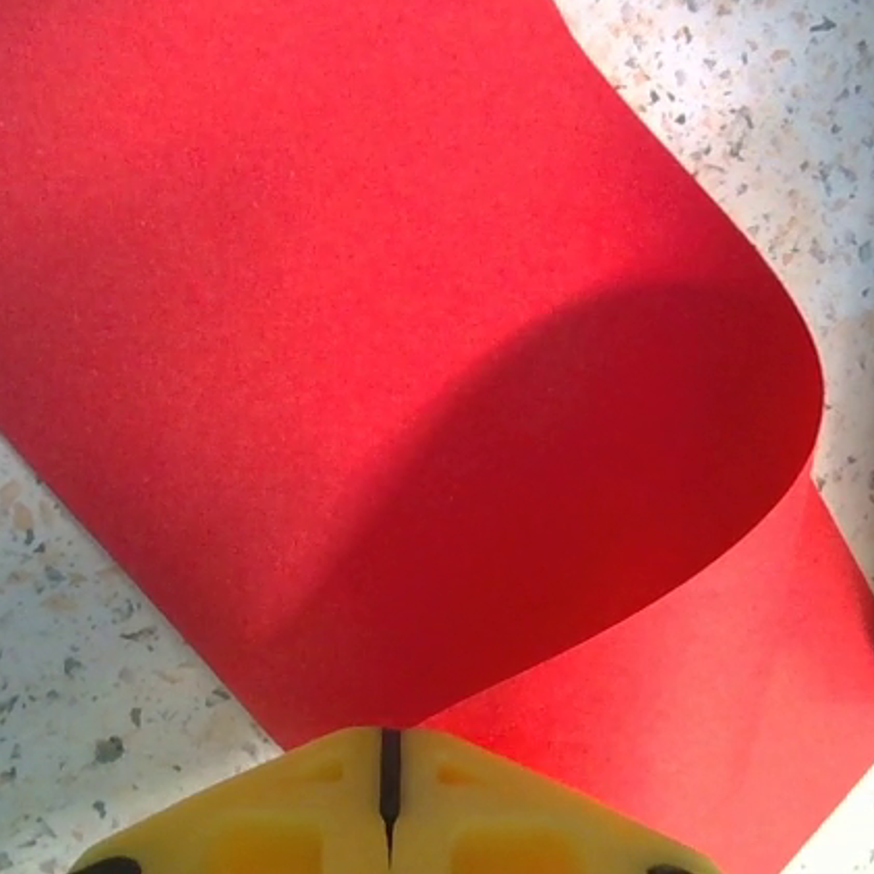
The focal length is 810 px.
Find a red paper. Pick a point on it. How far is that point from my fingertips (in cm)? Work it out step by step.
Where the fingertips would meet: at (392, 775), depth ≈ 9.3 cm
Red paper: at (329, 283), depth ≈ 10.9 cm
Ahead = object depth - fingertip depth = 10.9 - 9.3 = 1.6 cm
Right of the fingertips ≈ -0.8 cm
Down from the fingertips ≈ -6.1 cm
Straight-line distance = √(ahead² + right² + down²) = √(1.6² + (-0.8)² + (-6.1)²) = 6.4 cm
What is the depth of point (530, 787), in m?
0.074
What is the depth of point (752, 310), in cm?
13.2
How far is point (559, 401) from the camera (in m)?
0.122
